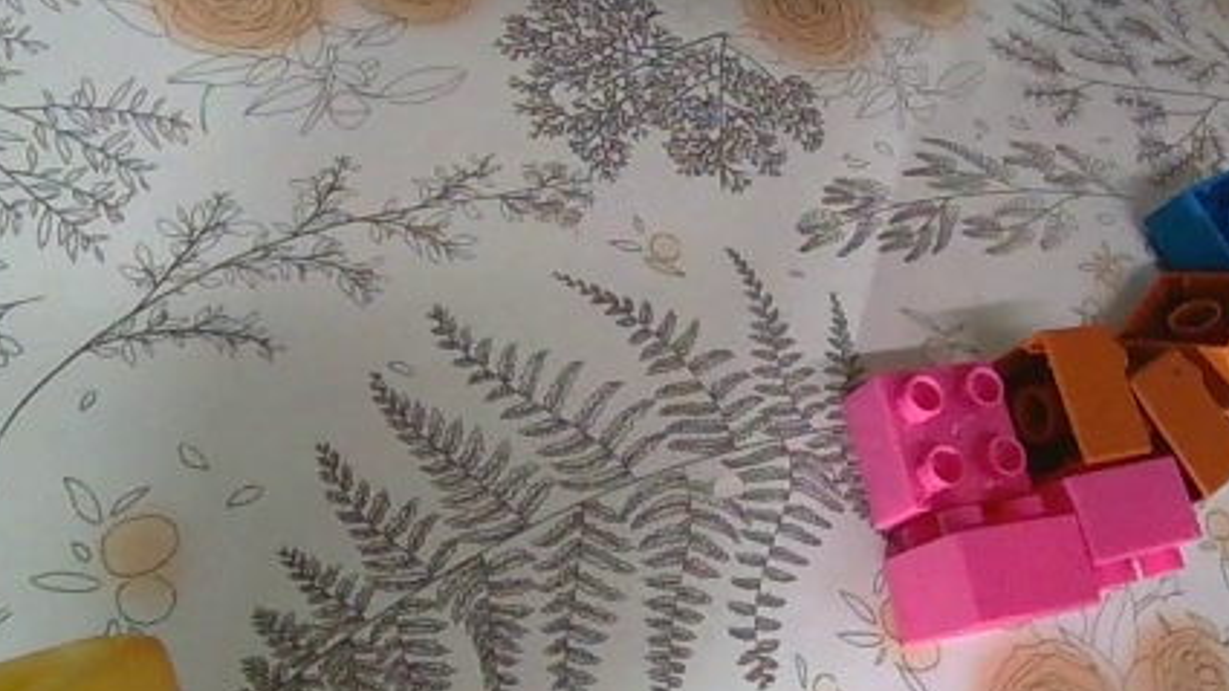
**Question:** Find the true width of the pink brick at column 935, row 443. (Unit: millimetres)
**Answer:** Maybe 35 mm.

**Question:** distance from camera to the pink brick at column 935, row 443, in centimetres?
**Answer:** The depth is 24.8 cm.

